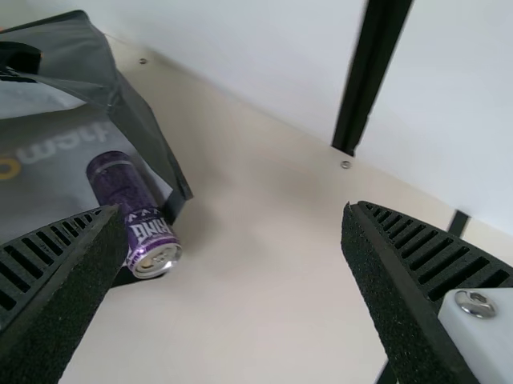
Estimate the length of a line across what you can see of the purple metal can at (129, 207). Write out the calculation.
True span ≈ 15.9 cm
Edge pixels: (102, 153), (162, 273)
Span in the image = √((162 − 102)² + (273 − 153)²) = 134 px
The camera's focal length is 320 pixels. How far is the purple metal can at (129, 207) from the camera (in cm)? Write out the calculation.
Depth = focal length × true span / span in the image = 320 × 15.9 / 134 = 38.0 cm
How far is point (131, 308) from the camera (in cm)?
38.6
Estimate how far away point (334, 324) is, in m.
0.365
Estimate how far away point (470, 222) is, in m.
0.415
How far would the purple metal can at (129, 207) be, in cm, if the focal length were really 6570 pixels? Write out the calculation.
Depth = focal length × true span / span in the image = 6570 × 15.9 / 134 = 779.6 cm
